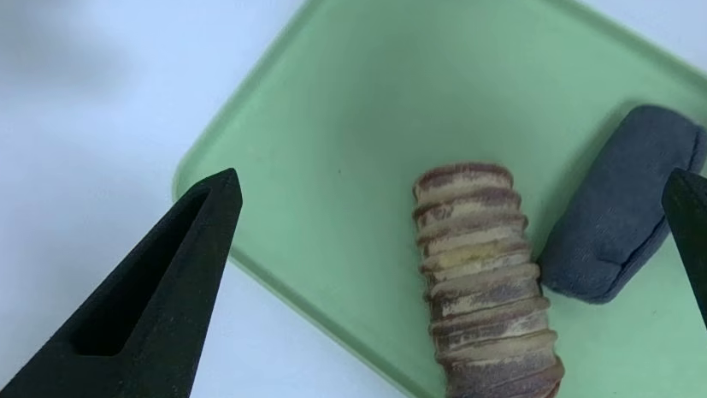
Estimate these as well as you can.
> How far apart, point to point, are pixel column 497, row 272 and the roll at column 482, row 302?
1.8 cm
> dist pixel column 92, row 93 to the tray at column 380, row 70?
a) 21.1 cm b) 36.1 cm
a) 21.1 cm
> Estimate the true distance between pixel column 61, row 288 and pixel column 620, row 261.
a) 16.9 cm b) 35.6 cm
b) 35.6 cm
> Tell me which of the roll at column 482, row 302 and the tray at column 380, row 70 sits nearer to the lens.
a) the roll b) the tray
a) the roll
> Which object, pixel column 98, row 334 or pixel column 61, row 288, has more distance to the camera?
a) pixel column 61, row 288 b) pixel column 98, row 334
a) pixel column 61, row 288
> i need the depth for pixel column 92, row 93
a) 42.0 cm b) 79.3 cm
a) 42.0 cm
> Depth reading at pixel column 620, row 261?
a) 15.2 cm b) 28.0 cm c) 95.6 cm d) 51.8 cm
b) 28.0 cm
